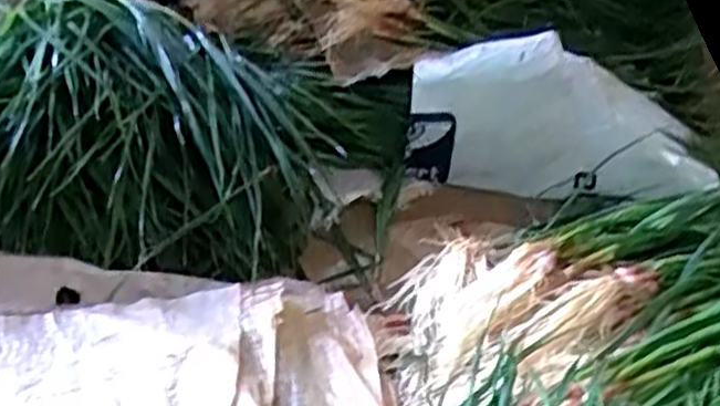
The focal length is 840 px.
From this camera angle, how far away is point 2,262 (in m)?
0.929

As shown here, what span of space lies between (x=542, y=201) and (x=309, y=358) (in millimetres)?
496

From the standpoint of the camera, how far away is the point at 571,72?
4.057 feet

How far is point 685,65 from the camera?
152.0 centimetres

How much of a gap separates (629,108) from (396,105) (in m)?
0.345

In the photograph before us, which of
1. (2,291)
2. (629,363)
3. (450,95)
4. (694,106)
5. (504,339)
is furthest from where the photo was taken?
(694,106)

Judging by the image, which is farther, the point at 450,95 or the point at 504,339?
the point at 450,95

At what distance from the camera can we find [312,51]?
1.304 metres

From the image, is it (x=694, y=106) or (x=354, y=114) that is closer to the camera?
(x=354, y=114)

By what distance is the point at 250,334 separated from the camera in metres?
0.860

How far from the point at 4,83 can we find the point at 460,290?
58.1 centimetres

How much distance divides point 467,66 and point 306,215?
0.327 m

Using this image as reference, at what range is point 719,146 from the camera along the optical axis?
1.322 meters

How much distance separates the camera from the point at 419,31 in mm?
1343

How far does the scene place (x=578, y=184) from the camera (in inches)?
49.27

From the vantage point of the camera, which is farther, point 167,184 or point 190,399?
point 167,184

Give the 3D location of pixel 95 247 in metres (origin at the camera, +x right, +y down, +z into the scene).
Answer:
(-0.303, 0.051, 0.964)

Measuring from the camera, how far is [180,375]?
2.586 ft

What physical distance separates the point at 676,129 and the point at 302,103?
22.59 inches

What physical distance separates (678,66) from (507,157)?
450 millimetres

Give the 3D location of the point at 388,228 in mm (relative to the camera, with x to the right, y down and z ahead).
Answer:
(41, 36, 1183)

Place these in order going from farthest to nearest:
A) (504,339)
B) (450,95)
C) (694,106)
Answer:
(694,106)
(450,95)
(504,339)

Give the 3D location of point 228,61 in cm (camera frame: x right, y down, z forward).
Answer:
(-18.8, -20.2, 119.8)
